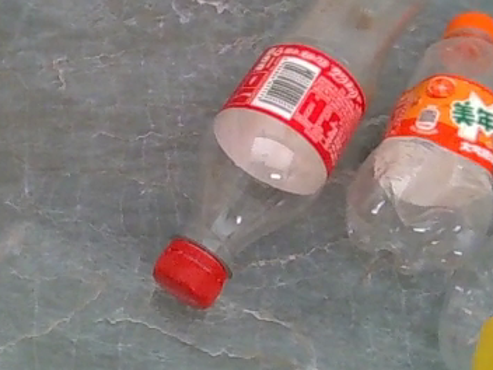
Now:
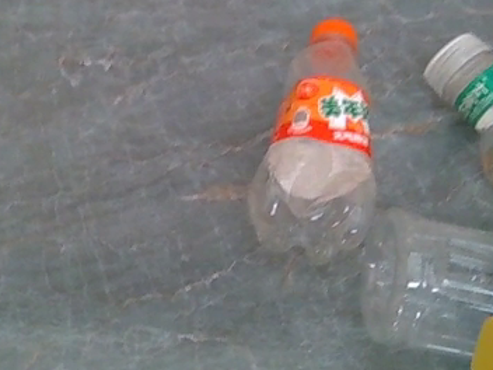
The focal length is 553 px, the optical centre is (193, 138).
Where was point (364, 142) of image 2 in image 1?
[491, 160]
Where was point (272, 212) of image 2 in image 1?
[374, 210]
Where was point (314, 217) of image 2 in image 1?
[421, 229]
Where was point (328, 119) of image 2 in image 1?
[458, 126]
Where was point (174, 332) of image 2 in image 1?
[239, 305]
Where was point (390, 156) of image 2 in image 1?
out of view
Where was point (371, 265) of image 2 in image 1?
[458, 288]
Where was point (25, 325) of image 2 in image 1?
[93, 260]
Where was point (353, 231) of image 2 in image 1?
[457, 253]
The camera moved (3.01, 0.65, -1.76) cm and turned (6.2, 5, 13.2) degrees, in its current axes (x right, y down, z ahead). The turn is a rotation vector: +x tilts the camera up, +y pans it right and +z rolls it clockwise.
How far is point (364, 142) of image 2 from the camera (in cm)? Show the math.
Match in image 1: (491, 160)
Lens distortion: small
Corrected for the turn = (491, 160) rotated by (-6.2, -5, -13.2) degrees = (437, 157)
Parallax in x = 437 - 364 = 73 px
Pixels from centre = 437 - 193 = 244 px
Depth = (focal length * move right - pixels from centre * move ahead) / parallax = (553 * 3.01 - 244 * (-1.76)) / 73 = (1664.53 - (-429.44)) / 73 = 2093.97 / 73 = 28.7 cm
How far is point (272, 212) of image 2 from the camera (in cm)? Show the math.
Match in image 1: (374, 210)
Lens distortion: small
Corrected for the turn = (374, 210) rotated by (-6.2, -5, -13.2) degrees = (343, 231)
Parallax in x = 343 - 272 = 71 px
Pixels from centre = 343 - 193 = 150 px
Depth = (focal length * move right - pixels from centre * move ahead) / parallax = (553 * 3.01 - 150 * (-1.76)) / 71 = (1664.53 - (-264)) / 71 = 1928.53 / 71 = 27.2 cm
